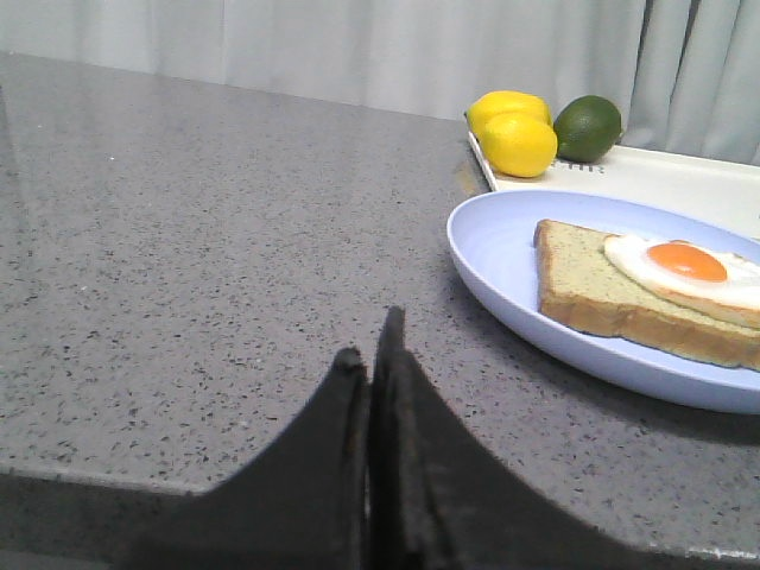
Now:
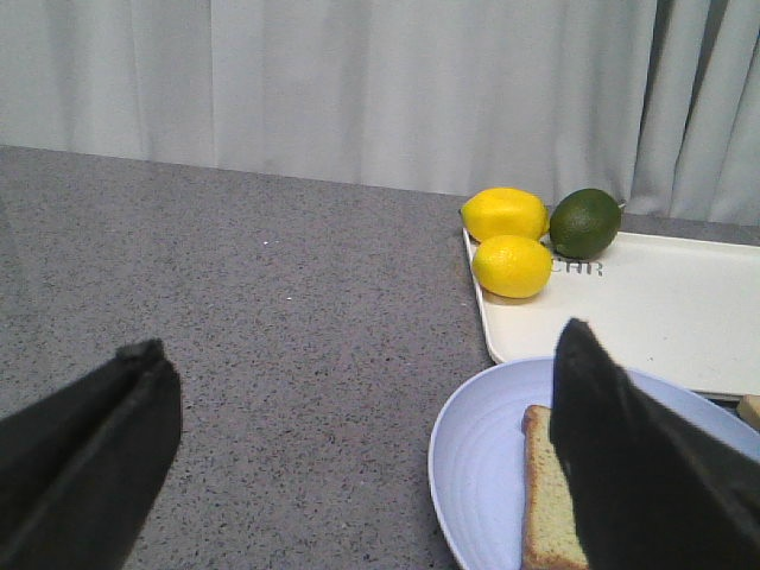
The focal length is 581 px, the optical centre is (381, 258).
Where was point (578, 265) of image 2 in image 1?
[580, 166]
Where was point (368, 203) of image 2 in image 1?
[374, 118]
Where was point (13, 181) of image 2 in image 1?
[24, 78]
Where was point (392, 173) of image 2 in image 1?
[396, 99]
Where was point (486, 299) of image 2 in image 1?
[494, 175]
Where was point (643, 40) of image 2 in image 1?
out of view
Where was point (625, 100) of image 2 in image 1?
[623, 24]
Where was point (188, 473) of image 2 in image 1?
[206, 246]
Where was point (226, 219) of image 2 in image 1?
[234, 115]
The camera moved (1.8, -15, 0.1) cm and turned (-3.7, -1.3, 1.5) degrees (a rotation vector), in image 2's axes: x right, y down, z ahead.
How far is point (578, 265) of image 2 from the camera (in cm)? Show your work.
In image 1: (580, 166)
Lens distortion: small
Corrected for the turn = (580, 166) rotated by (3.7, 1.3, -1.5) degrees = (594, 121)
Parallax in y = 121 - 265 = -144 px
Pixels from centre = 121 - 258 = -137 px
Depth = (focal length · move down - pixels from centre · move ahead) / parallax = (581 · (-15) - (-137) · 0.1) / (-144) = (-8715 - (-13.7)) / (-144) = -8701.3 / (-144) = 60.4 cm
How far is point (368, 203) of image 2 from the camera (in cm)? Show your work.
In image 1: (374, 118)
Lens distortion: small
Corrected for the turn = (374, 118) rotated by (3.7, 1.3, -1.5) degrees = (383, 78)
Parallax in y = 78 - 203 = -125 px
Pixels from centre = 78 - 258 = -180 px
Depth = (focal length · move down - pixels from centre · move ahead) / parallax = (581 · (-15) - (-180) · 0.1) / (-125) = (-8715 - (-18)) / (-125) = -8697 / (-125) = 69.6 cm
